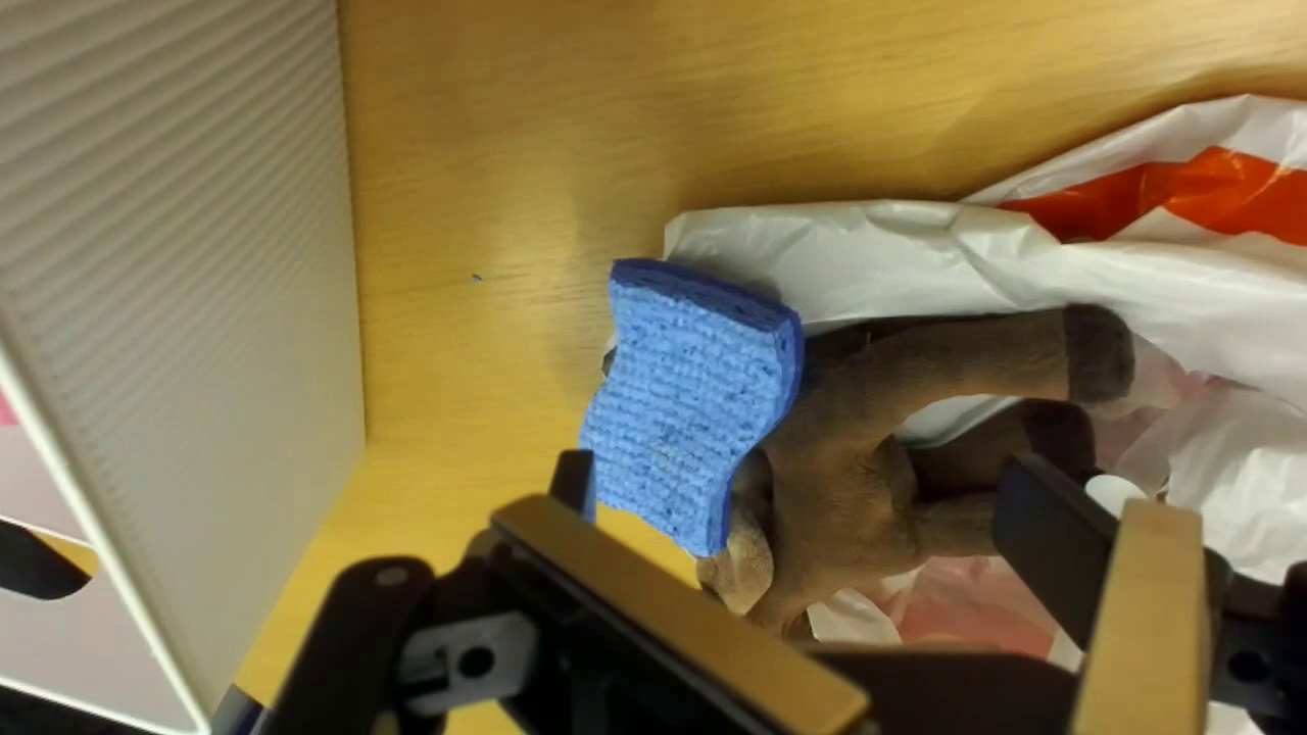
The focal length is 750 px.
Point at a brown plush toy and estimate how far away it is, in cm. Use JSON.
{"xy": [855, 506], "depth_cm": 27.5}
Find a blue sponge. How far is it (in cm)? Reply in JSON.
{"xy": [691, 401], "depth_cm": 26.1}
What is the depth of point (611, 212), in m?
0.283
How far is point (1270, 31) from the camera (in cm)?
19.8
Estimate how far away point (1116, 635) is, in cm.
8.9
